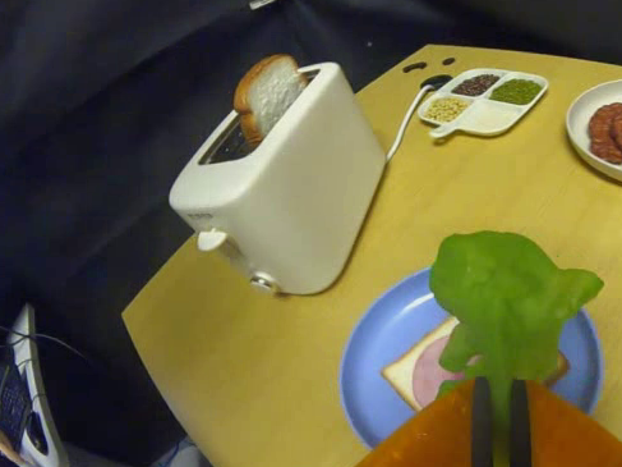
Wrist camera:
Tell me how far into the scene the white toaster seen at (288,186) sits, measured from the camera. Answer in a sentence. The estimated depth of the white toaster seen at (288,186) from the camera is 14.1 in.
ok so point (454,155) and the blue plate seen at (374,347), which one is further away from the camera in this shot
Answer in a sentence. Between point (454,155) and the blue plate seen at (374,347), the object deeper in the scene is point (454,155).
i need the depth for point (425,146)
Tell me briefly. From the lens, point (425,146) is about 20.4 in away.
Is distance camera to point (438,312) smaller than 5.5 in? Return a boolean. false
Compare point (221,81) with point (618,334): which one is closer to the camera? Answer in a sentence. Comparing how far point (221,81) and point (618,334) are from the camera, the nearer is point (618,334).
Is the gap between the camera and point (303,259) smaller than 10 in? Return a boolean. false
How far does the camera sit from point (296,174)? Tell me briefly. The distance from the camera to point (296,174) is 14.4 in.
